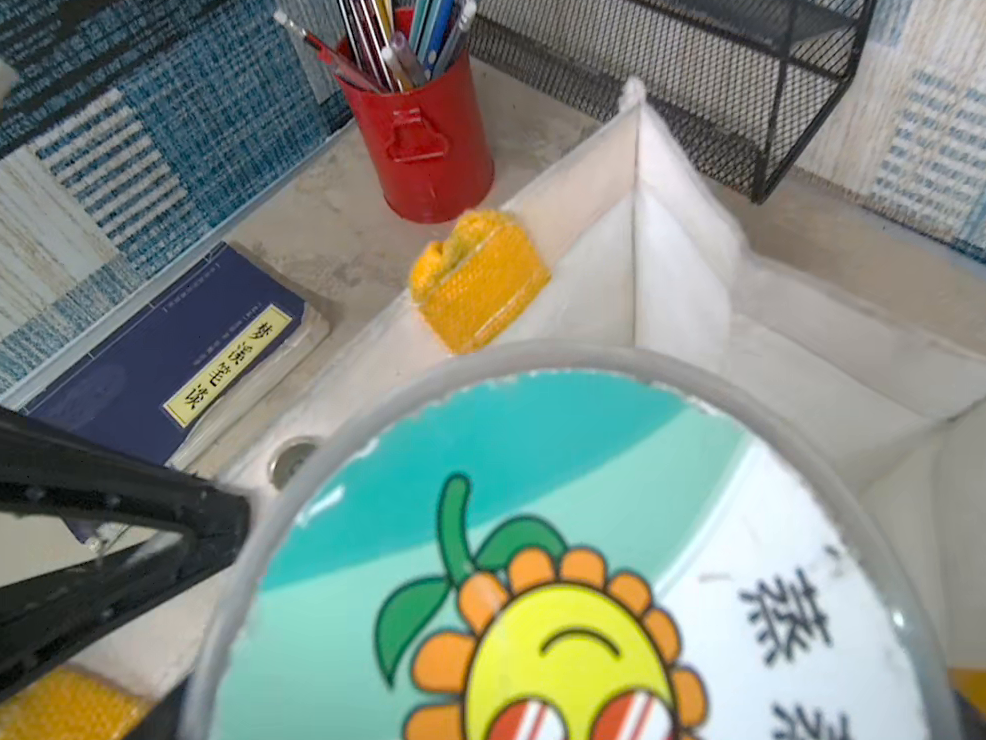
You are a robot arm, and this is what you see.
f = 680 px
[request] In which direction, right or left, would the blue book travel across the frame if it were brought toward the middle?
[reply] right
[request] Compared with panning left, does panning the camera right carry more or less chance of the blue book blocking the middle of the view?
[reply] less
